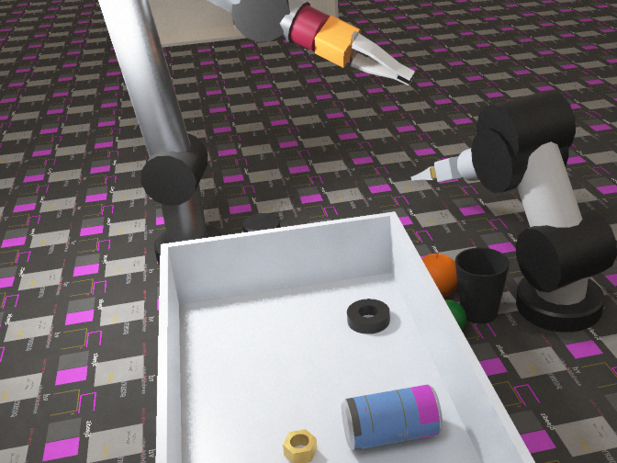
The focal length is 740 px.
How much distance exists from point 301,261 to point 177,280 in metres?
0.212

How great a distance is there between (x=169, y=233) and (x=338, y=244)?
1.068 ft

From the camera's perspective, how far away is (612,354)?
1.096 m

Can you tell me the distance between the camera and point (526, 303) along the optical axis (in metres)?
1.167

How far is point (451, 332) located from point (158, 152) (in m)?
0.605

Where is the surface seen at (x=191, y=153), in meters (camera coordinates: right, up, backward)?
(-0.206, 0.137, -1.313)

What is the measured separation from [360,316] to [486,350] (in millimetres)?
204

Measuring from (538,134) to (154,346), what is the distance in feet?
2.245

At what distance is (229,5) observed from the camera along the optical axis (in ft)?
4.051

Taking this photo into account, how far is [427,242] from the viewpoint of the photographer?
1408 mm

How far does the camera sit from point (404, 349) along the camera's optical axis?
113.7 centimetres

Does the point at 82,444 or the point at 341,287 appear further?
the point at 341,287

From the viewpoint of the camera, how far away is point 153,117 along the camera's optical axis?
4.115 feet

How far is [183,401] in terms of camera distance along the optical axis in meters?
1.073

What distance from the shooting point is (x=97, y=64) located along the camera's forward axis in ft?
8.407

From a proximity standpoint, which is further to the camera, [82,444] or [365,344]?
[365,344]

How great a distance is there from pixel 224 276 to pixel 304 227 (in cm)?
16.1

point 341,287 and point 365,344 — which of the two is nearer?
point 365,344

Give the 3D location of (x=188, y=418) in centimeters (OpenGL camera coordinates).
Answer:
(-16.7, -26.2, -104.3)

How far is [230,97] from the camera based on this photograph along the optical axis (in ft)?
7.179

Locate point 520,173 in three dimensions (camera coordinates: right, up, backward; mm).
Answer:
(324, 89, -1122)

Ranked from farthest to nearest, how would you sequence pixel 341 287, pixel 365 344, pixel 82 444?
pixel 341 287 > pixel 365 344 > pixel 82 444

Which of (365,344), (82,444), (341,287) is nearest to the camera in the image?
(82,444)
